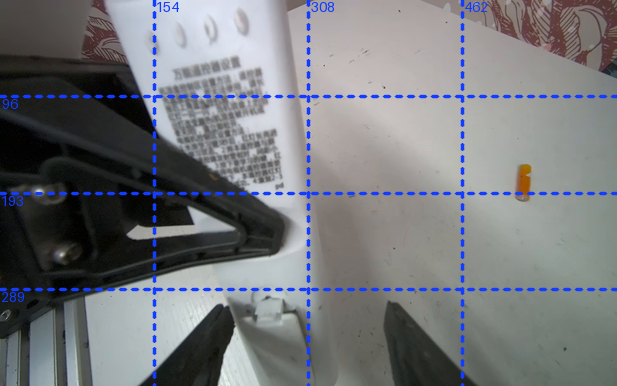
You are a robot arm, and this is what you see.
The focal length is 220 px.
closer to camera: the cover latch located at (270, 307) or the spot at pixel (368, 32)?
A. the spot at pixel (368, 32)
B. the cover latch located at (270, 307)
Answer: B
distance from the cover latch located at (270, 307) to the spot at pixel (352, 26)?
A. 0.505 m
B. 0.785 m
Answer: A
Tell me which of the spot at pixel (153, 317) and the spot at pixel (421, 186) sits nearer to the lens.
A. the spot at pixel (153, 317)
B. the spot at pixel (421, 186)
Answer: A
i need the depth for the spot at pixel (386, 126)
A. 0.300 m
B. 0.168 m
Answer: A
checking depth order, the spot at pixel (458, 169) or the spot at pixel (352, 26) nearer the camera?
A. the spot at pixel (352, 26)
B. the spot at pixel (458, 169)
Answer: B
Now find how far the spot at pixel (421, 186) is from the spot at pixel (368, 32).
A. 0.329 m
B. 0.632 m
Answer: A
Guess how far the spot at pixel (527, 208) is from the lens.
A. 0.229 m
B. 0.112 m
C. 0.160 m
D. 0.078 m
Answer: A
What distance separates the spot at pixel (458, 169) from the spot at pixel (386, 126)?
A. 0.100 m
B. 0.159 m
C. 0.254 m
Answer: A
